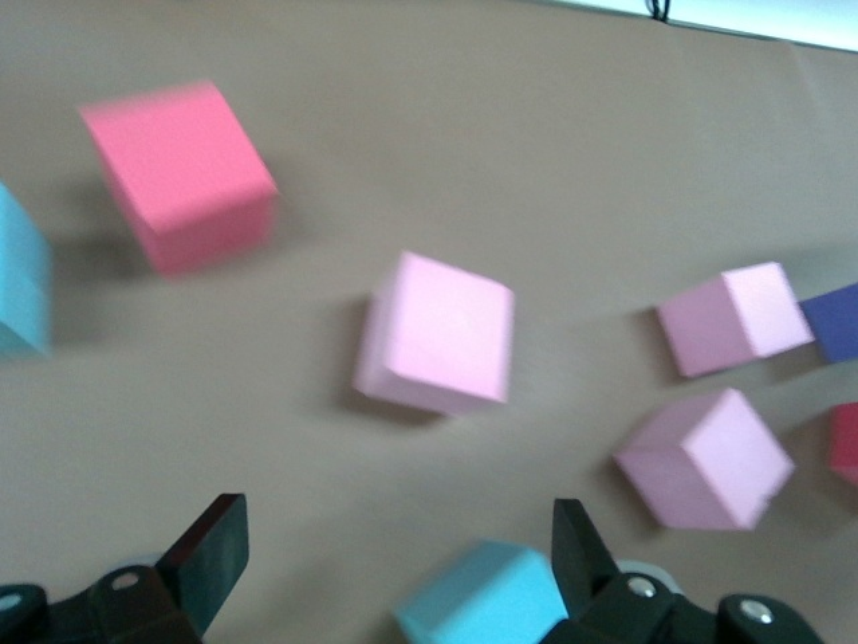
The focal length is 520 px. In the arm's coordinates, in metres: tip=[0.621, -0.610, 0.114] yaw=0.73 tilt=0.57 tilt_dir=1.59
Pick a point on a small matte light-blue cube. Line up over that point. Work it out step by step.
Small matte light-blue cube: pixel (24, 251)
Spot straight below the gripper: (326, 519)
Error right in the picture ~ -0.147 m
Error up in the picture ~ 0.117 m
Picture right, in the arm's axes = (cos(yaw), sin(yaw)) = (cos(0.73), sin(0.73)) = (0.745, 0.667)
Picture up, in the arm's axes = (-sin(yaw), cos(yaw)) = (-0.667, 0.745)
Move = error right * picture right + error up * picture up = -0.147 * (0.745, 0.667) + 0.117 * (-0.667, 0.745) = (-0.188, -0.011) m
Target = tip + move = (0.621, -0.610) + (-0.188, -0.011) = (0.433, -0.621) m
Length of the move = sqrt((-0.188)**2 + (-0.011)**2) = 0.188 m
Lined up before moving (within 0.02 m)? 0.188 >= 0.02, so no
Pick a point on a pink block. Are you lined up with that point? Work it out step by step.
Pink block: pixel (707, 466)
Spot straight below the gripper: (326, 519)
Error right in the picture ~ 0.204 m
Error up in the picture ~ 0.024 m
Picture right, in the arm's axes = (cos(yaw), sin(yaw)) = (cos(0.73), sin(0.73)) = (0.745, 0.667)
Picture up, in the arm's axes = (-sin(yaw), cos(yaw)) = (-0.667, 0.745)
Move = error right * picture right + error up * picture up = 0.204 * (0.745, 0.667) + 0.024 * (-0.667, 0.745) = (0.136, 0.154) m
Target = tip + move = (0.621, -0.610) + (0.136, 0.154) = (0.757, -0.456) m
Length of the move = sqrt(0.136**2 + 0.154**2) = 0.205 m
Lined up (within 0.02 m)? 0.205 >= 0.02, so no
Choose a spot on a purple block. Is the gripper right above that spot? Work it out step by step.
Purple block: pixel (743, 315)
Spot straight below the gripper: (326, 519)
Error right in the picture ~ 0.255 m
Error up in the picture ~ 0.120 m
Picture right, in the arm's axes = (cos(yaw), sin(yaw)) = (cos(0.73), sin(0.73)) = (0.745, 0.667)
Picture up, in the arm's axes = (-sin(yaw), cos(yaw)) = (-0.667, 0.745)
Move = error right * picture right + error up * picture up = 0.255 * (0.745, 0.667) + 0.120 * (-0.667, 0.745) = (0.110, 0.259) m
Target = tip + move = (0.621, -0.610) + (0.110, 0.259) = (0.731, -0.351) m
Length of the move = sqrt(0.110**2 + 0.259**2) = 0.281 m
Lined up (within 0.02 m)? 0.281 >= 0.02, so no
